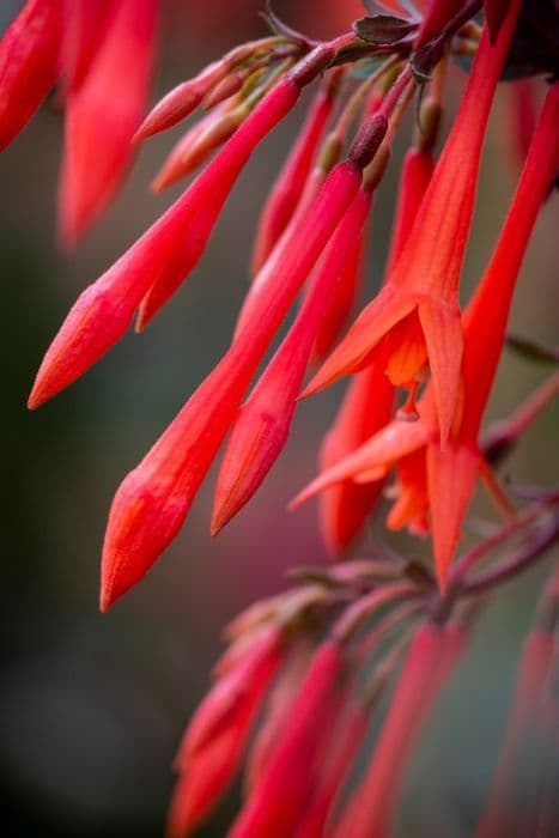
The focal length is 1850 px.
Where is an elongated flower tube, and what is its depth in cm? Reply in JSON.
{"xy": [216, 399], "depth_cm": 18.4}
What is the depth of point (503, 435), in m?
0.24
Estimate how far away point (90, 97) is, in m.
0.22
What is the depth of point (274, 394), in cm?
18.4
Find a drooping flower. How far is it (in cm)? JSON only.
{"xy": [369, 389], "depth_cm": 20.9}
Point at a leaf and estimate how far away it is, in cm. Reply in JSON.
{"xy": [383, 29], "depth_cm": 18.0}
